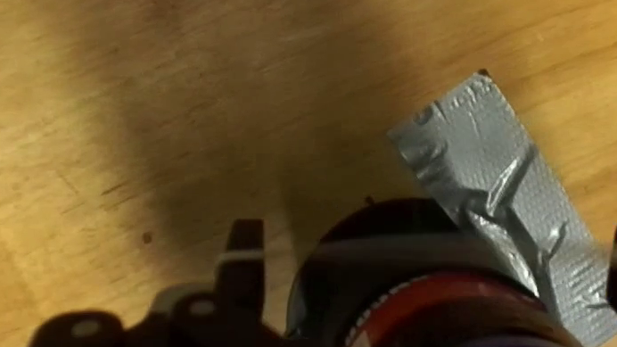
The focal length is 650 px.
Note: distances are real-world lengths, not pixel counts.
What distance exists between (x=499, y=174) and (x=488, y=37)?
5.5 cm

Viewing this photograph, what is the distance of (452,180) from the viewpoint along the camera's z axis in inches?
10.39

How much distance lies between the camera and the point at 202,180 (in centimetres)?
26.4

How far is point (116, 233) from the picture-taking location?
0.27 meters

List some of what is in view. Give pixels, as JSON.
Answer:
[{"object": "cup", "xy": [449, 288]}]

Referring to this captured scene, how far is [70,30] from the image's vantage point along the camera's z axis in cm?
25.4

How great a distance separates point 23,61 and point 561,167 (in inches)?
8.60

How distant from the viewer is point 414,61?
0.847 feet

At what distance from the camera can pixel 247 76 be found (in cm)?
25.8

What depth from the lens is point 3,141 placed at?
260 mm

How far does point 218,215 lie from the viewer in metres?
0.27

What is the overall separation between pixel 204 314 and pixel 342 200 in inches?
6.42

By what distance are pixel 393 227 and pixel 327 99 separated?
5.7 cm

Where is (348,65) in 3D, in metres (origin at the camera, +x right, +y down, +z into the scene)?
(0.016, -0.043, 0.258)

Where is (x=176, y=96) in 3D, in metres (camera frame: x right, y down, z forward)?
(-0.052, -0.030, 0.259)
